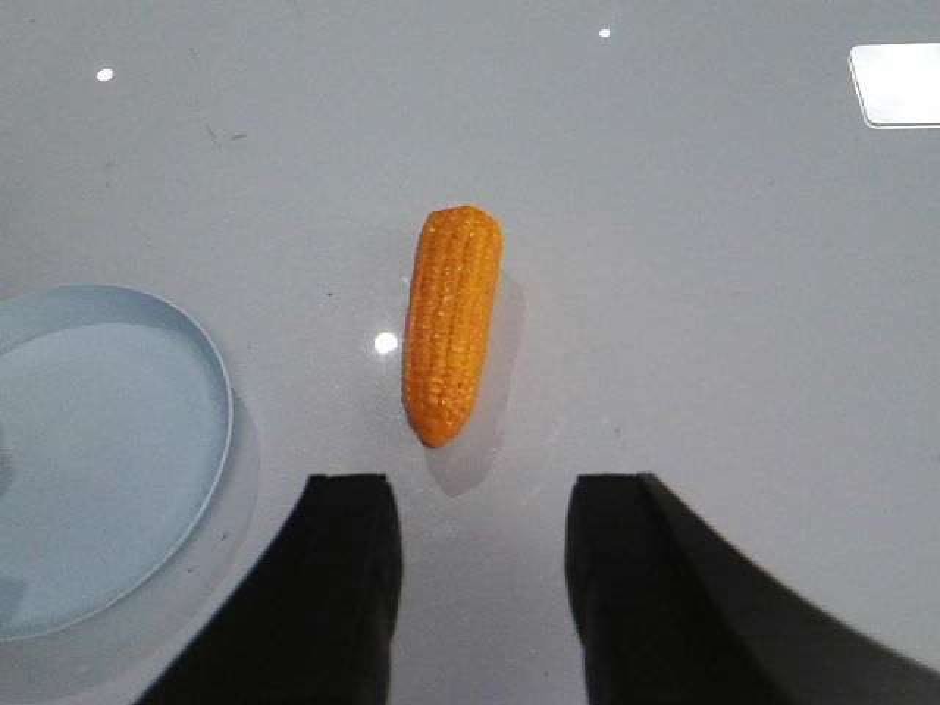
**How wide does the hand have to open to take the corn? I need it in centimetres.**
4.2 centimeters

